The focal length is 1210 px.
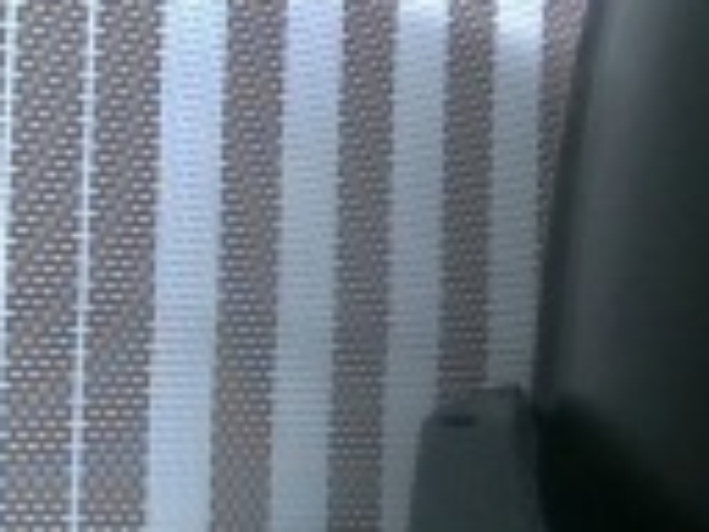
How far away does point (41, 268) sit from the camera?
0.204m

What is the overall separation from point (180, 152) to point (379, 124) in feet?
0.132

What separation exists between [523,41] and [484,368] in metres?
0.069

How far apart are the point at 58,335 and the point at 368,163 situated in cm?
6.7

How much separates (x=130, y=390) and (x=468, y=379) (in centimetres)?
6.7

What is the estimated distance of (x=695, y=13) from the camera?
79 mm

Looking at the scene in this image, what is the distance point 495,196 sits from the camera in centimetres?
24.5

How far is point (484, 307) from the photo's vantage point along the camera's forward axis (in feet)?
0.787

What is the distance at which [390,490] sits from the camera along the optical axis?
0.738 feet

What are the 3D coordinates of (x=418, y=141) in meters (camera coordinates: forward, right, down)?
(0.239, 0.013, -0.024)

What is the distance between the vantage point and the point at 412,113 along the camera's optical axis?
239 millimetres

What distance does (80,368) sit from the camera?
20.5cm

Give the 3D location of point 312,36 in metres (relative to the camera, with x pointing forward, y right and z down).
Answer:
(0.231, -0.007, -0.042)

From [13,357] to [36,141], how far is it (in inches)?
1.40

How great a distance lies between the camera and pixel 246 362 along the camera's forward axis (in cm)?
21.7

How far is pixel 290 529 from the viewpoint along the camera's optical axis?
0.216m

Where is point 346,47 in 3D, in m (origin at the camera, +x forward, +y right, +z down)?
(0.234, -0.001, -0.040)
